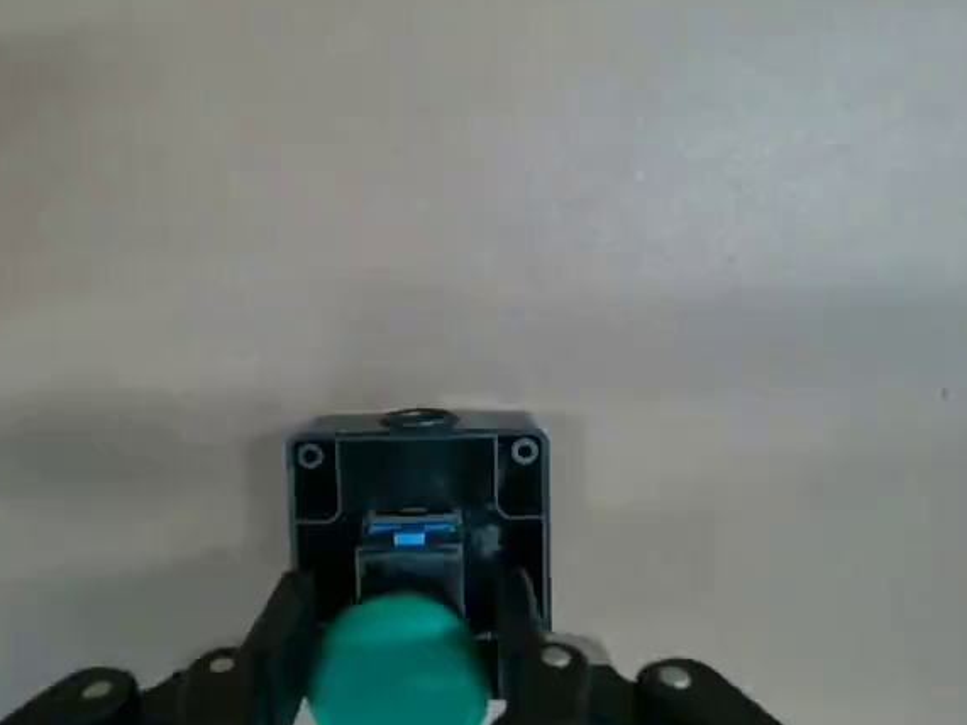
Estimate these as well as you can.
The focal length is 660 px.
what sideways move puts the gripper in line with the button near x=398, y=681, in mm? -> Left 1 mm.
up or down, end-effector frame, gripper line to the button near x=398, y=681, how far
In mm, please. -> Down 8 mm.
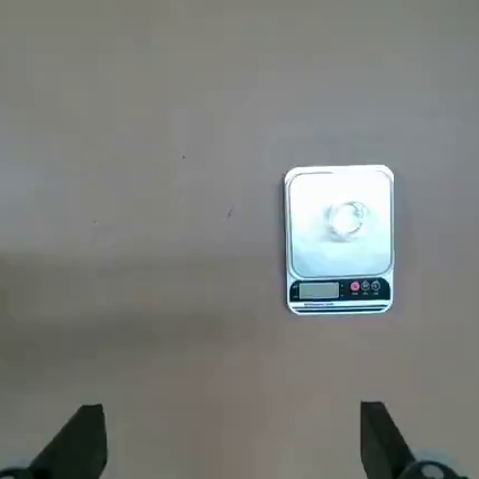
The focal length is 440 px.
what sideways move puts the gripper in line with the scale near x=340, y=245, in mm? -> Right 114 mm.
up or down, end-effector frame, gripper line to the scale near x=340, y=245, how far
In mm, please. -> Up 16 mm.
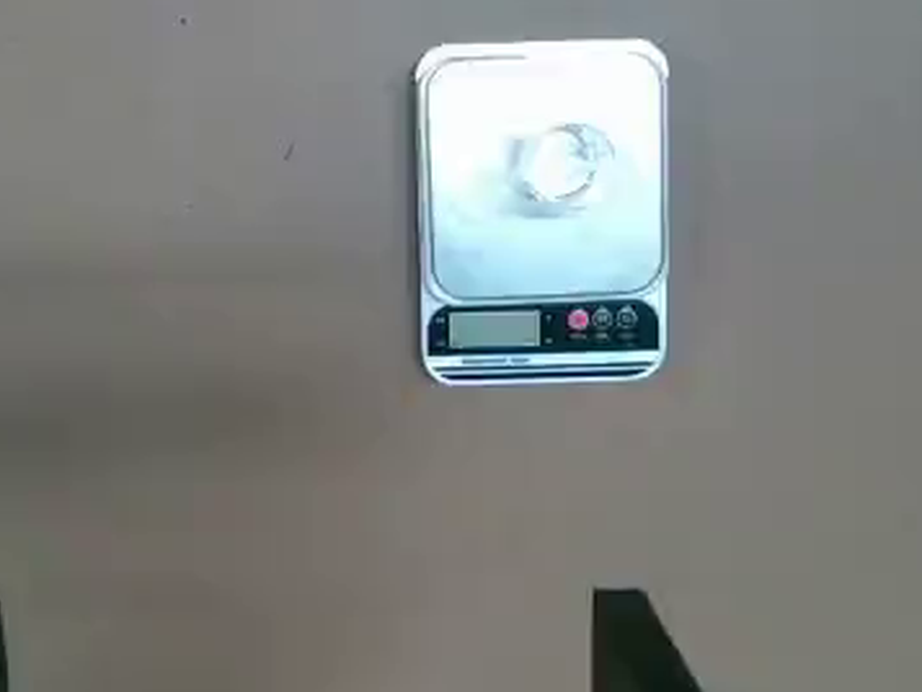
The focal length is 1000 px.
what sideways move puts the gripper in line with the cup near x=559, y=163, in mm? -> Right 120 mm.
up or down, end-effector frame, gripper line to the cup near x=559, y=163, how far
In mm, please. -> Up 53 mm.
